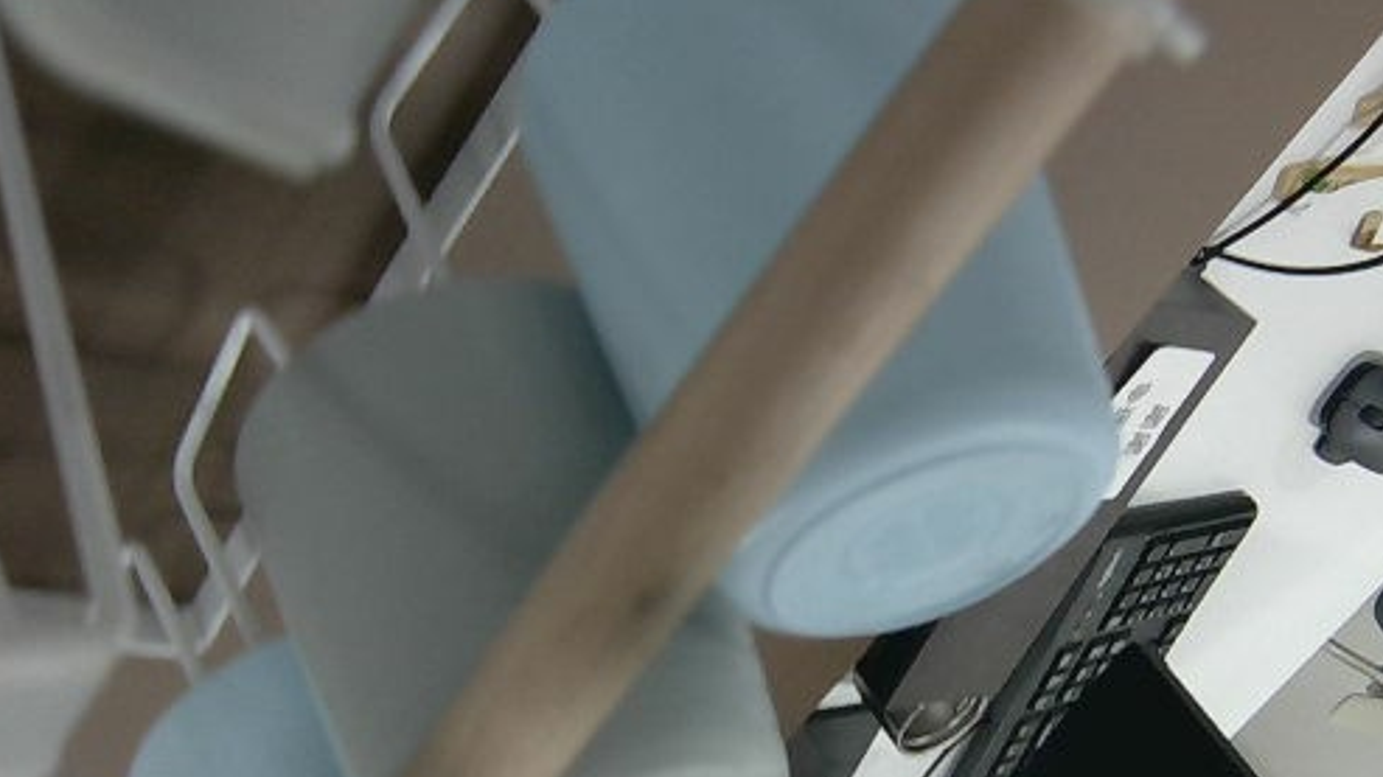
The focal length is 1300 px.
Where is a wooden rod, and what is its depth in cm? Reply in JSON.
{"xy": [1025, 51], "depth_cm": 10.0}
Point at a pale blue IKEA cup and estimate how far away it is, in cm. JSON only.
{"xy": [713, 60], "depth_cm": 16.3}
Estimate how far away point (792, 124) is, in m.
0.158
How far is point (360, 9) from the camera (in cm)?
9.4
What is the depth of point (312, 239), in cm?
27.0
